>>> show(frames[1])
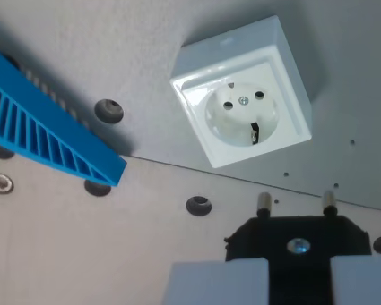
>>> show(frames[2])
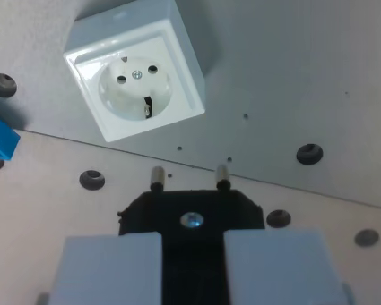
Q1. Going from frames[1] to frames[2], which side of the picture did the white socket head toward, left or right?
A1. Left.

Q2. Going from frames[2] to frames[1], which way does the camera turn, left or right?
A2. Left.

